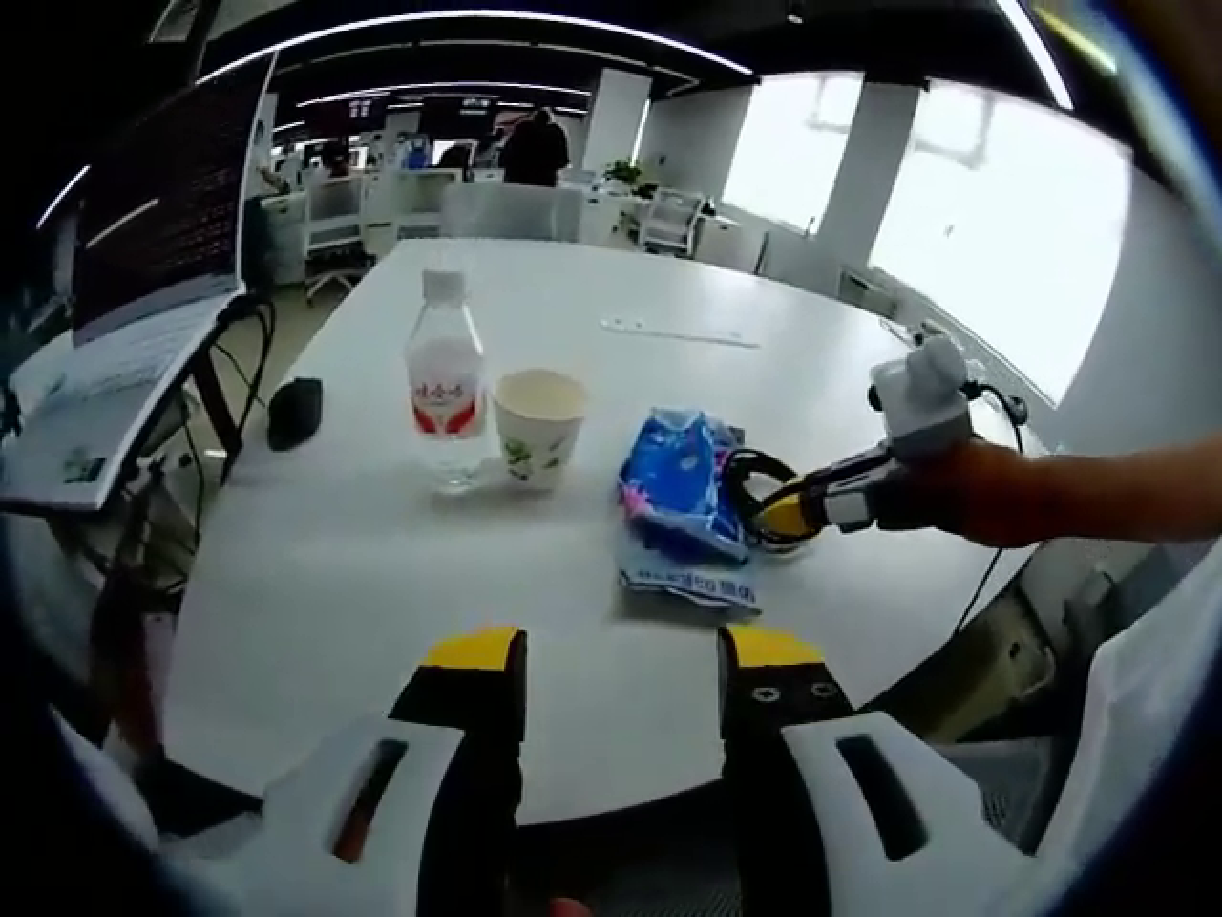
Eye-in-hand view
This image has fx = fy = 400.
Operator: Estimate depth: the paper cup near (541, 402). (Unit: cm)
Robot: The depth is 29.9 cm.
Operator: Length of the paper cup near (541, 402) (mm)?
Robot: About 90 mm.
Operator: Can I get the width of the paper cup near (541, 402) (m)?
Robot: Probably around 0.060 m.
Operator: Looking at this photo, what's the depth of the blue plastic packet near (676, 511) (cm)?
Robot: The depth is 29.4 cm.
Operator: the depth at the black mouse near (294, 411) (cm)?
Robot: Looks like 29.0 cm.
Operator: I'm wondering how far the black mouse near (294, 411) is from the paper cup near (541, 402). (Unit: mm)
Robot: About 251 mm.
